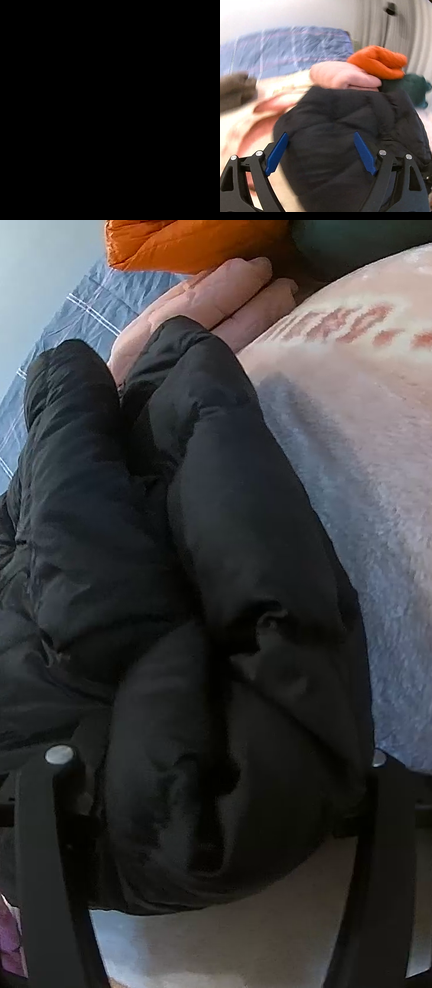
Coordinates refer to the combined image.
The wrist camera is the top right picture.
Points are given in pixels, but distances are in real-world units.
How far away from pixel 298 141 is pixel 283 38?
0.998m

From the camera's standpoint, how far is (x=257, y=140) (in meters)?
0.177

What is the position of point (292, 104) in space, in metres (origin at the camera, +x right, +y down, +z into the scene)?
(-0.100, -0.004, 0.288)

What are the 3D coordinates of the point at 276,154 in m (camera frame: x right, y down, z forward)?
(-0.046, 0.046, 0.079)

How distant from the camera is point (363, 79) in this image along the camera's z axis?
0.316m

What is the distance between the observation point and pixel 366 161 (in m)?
0.074

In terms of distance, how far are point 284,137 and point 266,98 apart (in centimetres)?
36.9

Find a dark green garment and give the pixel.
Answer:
(416,90)

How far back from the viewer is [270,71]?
69.4 cm

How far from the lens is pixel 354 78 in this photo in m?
0.300

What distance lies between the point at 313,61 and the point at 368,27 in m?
0.971

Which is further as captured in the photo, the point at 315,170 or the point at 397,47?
the point at 397,47

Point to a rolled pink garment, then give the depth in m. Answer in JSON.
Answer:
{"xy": [344, 76], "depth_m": 0.296}

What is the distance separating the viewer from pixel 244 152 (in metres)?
0.146

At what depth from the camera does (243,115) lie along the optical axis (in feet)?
0.749

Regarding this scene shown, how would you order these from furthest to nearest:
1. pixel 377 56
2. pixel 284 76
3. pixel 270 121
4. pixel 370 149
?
pixel 284 76, pixel 377 56, pixel 270 121, pixel 370 149

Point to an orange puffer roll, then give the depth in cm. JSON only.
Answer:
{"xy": [380, 63], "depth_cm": 31.2}

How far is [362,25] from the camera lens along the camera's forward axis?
104.3 centimetres

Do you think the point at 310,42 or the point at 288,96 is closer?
the point at 288,96

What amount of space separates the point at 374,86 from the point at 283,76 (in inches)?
20.83
